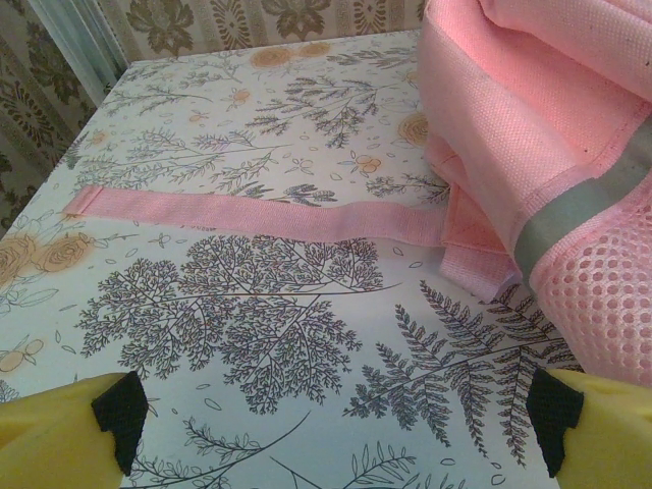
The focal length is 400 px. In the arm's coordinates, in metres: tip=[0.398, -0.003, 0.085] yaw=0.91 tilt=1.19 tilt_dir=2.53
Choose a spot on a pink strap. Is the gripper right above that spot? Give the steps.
Pink strap: pixel (255, 216)
Going straight down, the gripper lands at: (358, 464)
Error right in the image ≈ -0.054 m
Error up in the image ≈ 0.131 m
Image right, in the arm's axes = (cos(yaw), sin(yaw)) = (cos(0.91), sin(0.91)) = (0.614, 0.790)
Image up, in the arm's axes = (-sin(yaw), cos(yaw)) = (-0.790, 0.614)
Move = error right · image right + error up · image up = -0.054 · (0.614, 0.790) + 0.131 · (-0.790, 0.614) = (-0.137, 0.038) m
Goal = tip + move = (0.398, -0.003) + (-0.137, 0.038) = (0.261, 0.035) m
Distance to move = √((-0.137)² + 0.038²) = 0.142 m
Lined up (within 0.02 m)? 0.142 ≥ 0.02, so no
